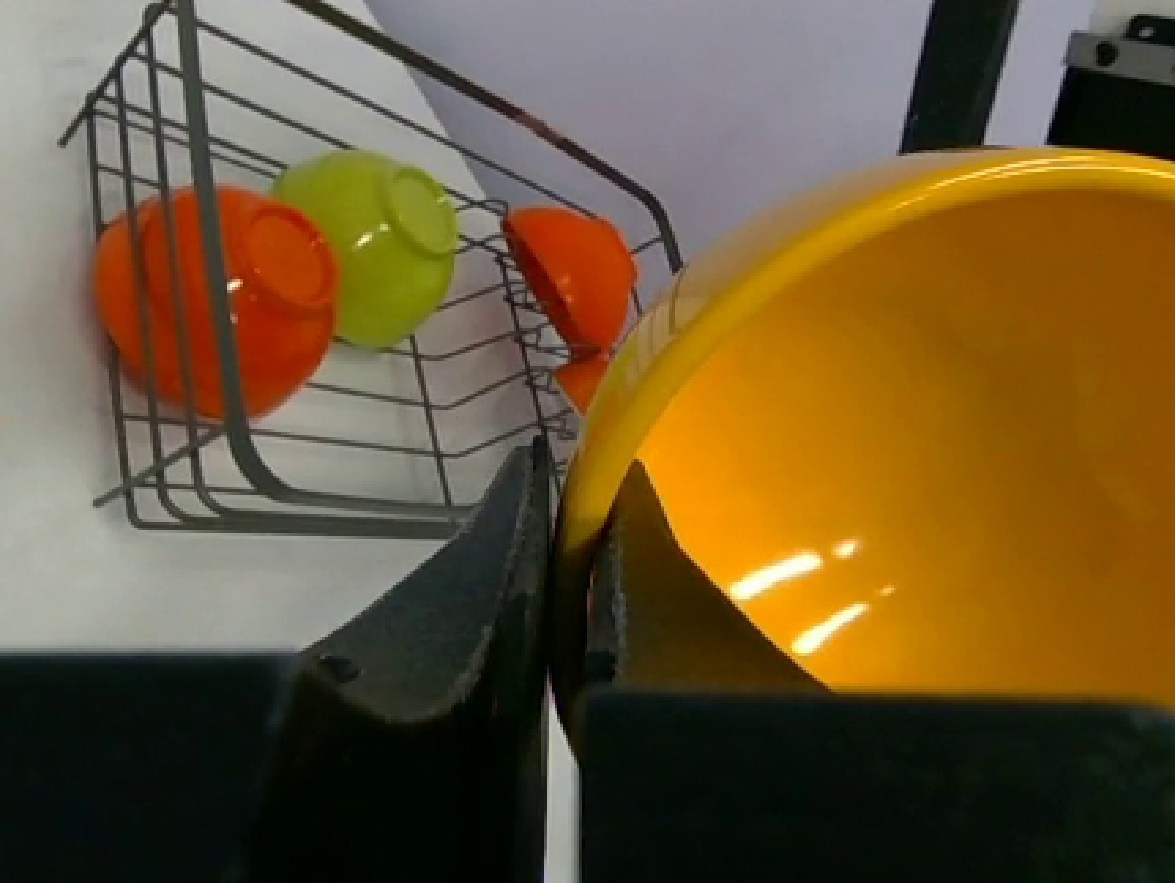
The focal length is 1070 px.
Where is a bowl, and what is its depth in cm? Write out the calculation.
Pixel: (389, 220)
Edges: (342, 151), (417, 324)
Apparent size = √((417 - 342)² + (324 - 151)²) = 189 px
Real size ≈ 9.7 cm
Distance from the camera = focal length × real size / apparent size = 1070 × 9.7 / 189 = 54.9 cm
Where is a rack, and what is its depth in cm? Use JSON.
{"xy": [241, 80], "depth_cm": 61.0}
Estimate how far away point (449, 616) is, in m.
0.088
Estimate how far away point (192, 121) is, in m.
0.405
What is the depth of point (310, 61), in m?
0.670
